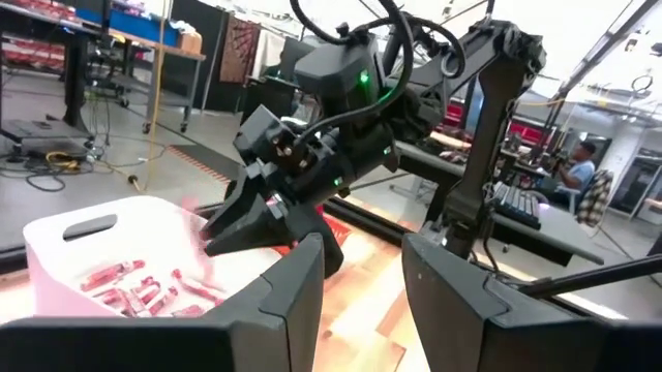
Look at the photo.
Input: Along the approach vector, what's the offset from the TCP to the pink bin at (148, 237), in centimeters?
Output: 25.0
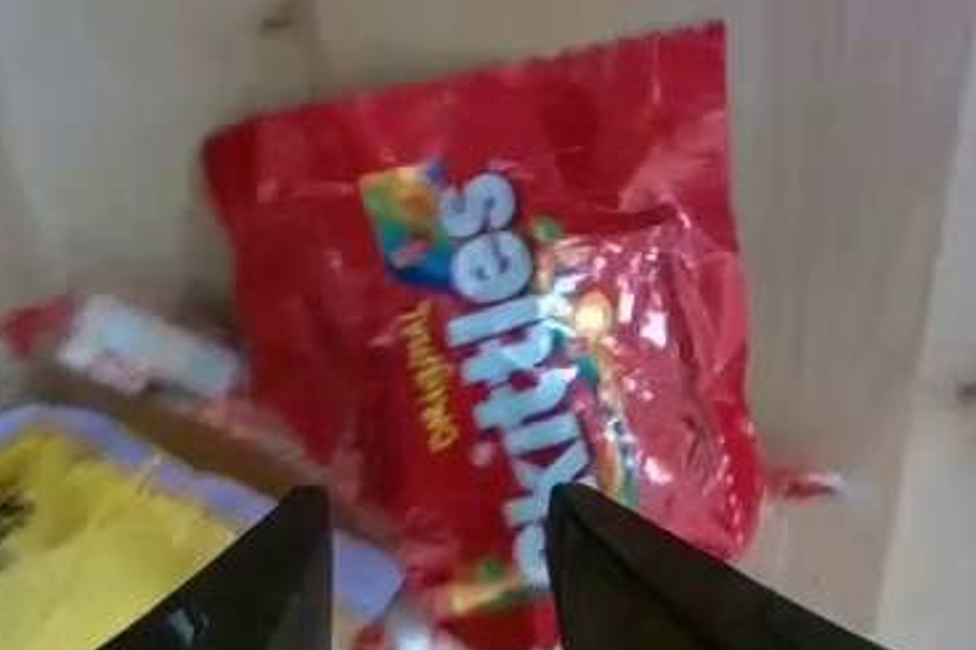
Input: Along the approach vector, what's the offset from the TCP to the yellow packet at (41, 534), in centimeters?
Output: 1.8
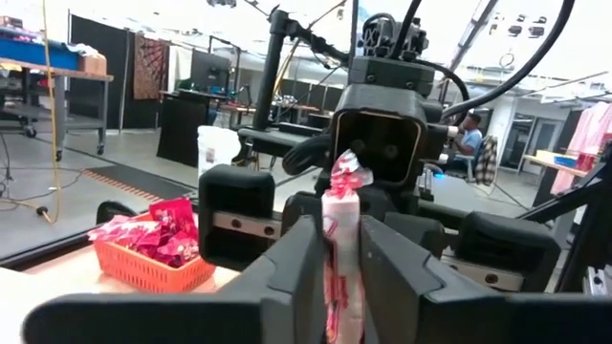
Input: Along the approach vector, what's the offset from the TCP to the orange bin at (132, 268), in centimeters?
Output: 22.6
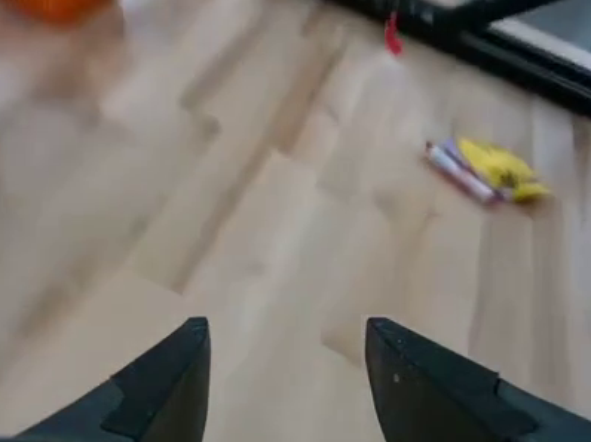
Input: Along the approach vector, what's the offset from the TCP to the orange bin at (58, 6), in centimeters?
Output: 33.0
